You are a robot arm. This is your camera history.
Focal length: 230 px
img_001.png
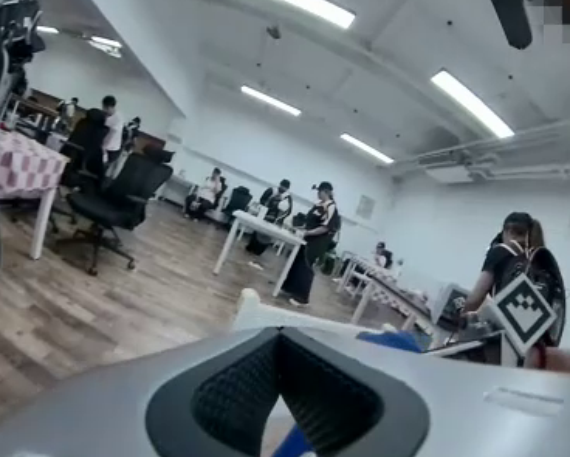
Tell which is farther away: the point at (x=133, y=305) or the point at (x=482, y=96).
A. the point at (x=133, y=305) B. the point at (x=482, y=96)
B.

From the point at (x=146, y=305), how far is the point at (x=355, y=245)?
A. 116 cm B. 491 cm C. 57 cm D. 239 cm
B.

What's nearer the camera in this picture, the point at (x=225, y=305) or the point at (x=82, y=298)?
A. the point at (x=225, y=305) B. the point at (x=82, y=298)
B.

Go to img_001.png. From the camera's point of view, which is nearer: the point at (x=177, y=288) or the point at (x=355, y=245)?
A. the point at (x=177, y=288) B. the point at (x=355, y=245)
A.

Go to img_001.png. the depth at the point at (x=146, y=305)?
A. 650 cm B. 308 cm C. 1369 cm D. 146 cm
D.

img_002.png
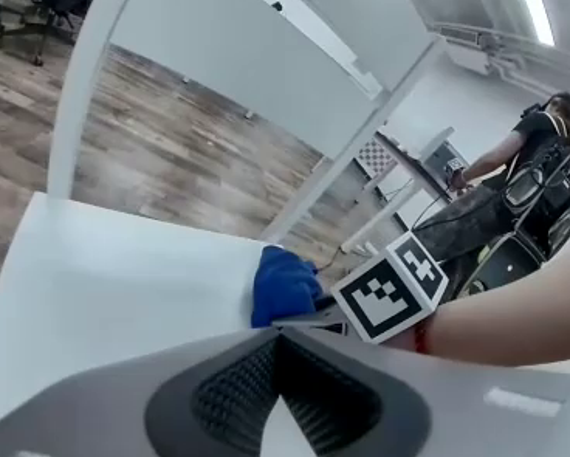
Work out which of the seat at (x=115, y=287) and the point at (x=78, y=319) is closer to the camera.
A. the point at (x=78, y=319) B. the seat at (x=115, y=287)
A.

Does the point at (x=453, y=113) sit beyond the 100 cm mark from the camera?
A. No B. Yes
B.

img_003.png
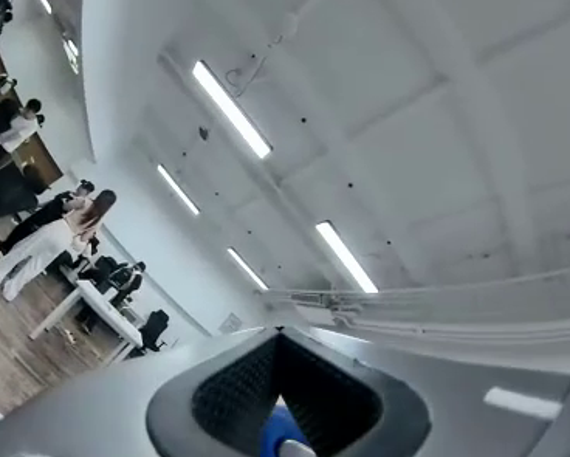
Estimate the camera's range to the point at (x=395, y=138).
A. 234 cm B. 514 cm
A.

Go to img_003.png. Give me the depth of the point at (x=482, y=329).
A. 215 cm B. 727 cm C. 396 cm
A.

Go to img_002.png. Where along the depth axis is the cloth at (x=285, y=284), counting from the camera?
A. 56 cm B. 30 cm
B.

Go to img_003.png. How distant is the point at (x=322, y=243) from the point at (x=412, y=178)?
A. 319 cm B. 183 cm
B.

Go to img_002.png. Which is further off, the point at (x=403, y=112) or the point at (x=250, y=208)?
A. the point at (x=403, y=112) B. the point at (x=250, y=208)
A.

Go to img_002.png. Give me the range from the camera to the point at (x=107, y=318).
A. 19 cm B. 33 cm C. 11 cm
A.

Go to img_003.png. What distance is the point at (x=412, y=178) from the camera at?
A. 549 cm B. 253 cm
B.

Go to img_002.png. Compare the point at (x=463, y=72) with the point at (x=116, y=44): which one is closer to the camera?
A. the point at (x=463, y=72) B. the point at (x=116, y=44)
B.

